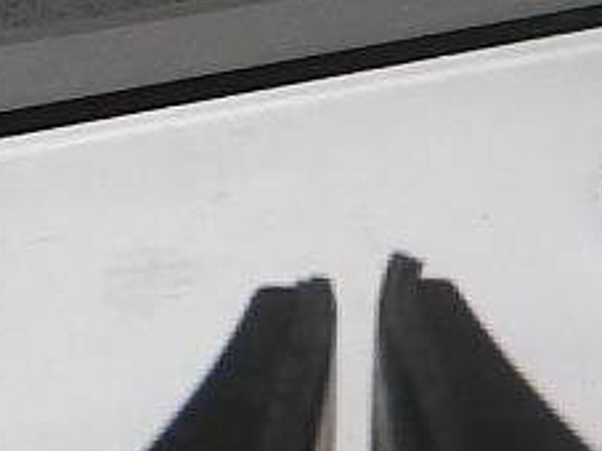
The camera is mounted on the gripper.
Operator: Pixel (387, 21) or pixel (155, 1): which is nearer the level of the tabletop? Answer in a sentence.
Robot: It's pixel (387, 21).
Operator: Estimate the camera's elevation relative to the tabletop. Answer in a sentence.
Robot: It's 13.4 in up.
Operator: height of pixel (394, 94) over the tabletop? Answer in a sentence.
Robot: It's 0.0 in up.
